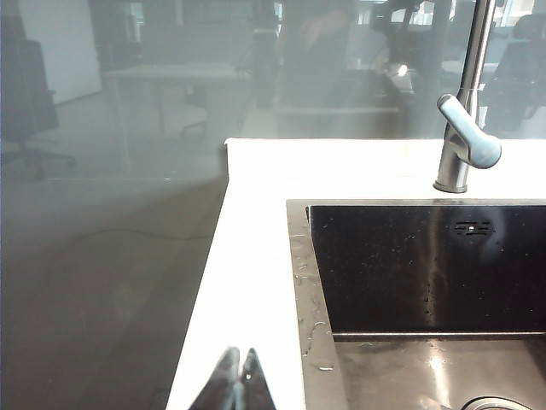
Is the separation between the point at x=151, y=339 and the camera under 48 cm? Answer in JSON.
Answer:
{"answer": false}
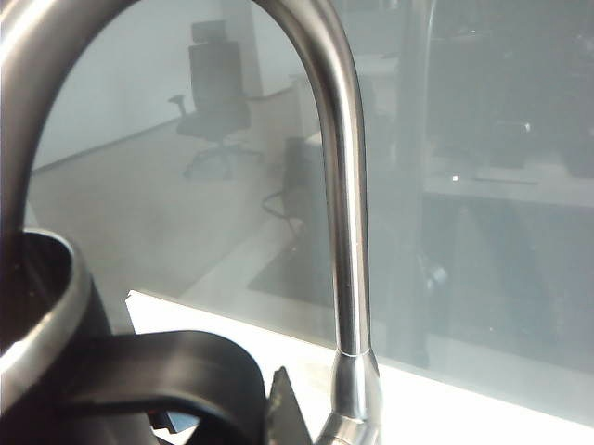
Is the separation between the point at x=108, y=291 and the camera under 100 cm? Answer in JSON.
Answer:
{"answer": true}
